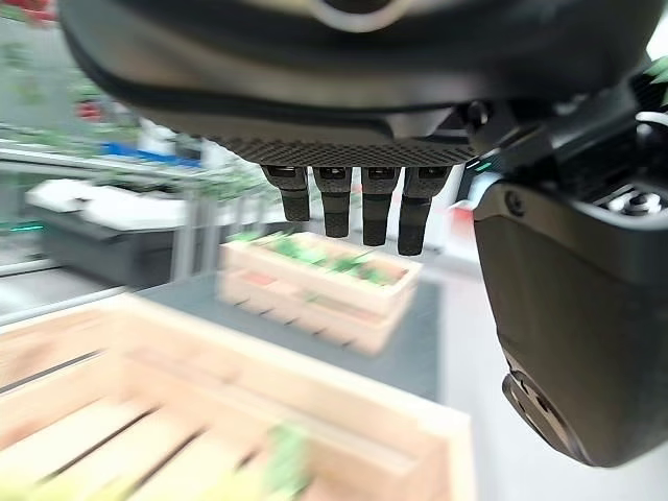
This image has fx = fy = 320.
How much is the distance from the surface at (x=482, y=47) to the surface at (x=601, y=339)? around 57 millimetres
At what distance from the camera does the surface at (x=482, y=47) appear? around 45 millimetres
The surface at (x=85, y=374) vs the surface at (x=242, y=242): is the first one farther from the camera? no
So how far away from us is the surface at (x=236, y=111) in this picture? around 56 millimetres
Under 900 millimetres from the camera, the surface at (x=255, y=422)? yes
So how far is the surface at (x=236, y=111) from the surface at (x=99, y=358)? around 445 millimetres
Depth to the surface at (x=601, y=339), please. around 61 millimetres
